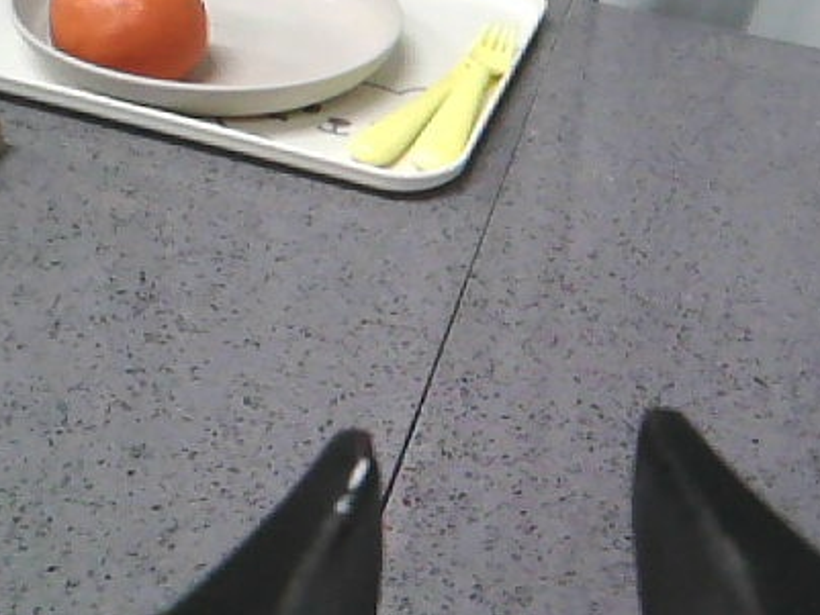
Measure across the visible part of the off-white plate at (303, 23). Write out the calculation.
Actual size ≈ 19.3 cm
Edges: (17, 23), (399, 23)
Size in pixels = 399 - 17 = 382 px
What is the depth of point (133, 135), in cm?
47.4
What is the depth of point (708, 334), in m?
0.411
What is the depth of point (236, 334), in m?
0.370
